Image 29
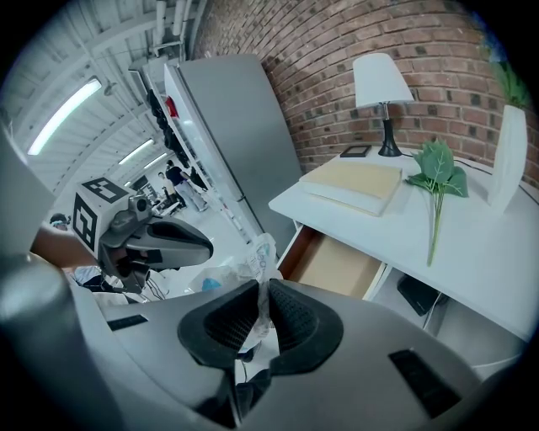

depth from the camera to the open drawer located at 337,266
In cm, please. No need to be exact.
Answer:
40 centimeters
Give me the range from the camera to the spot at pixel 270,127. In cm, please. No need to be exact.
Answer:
69 centimeters
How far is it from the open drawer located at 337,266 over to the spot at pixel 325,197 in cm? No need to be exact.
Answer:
26 centimeters
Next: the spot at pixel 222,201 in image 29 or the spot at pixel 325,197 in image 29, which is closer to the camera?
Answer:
The spot at pixel 325,197 in image 29
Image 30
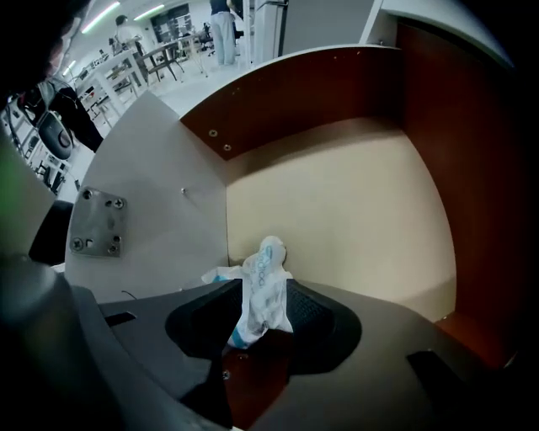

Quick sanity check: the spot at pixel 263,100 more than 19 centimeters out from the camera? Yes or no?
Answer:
No
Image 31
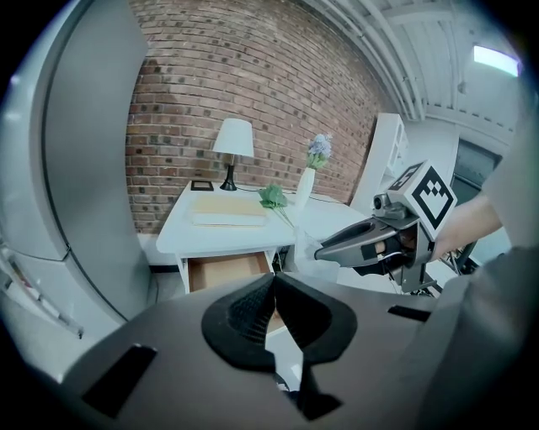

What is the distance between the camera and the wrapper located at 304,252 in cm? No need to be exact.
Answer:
16 centimeters
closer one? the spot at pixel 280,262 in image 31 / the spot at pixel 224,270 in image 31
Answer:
The spot at pixel 224,270 in image 31
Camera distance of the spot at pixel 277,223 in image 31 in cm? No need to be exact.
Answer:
46 centimeters
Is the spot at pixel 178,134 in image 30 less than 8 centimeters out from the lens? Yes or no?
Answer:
No
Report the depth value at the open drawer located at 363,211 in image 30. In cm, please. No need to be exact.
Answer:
11 centimeters
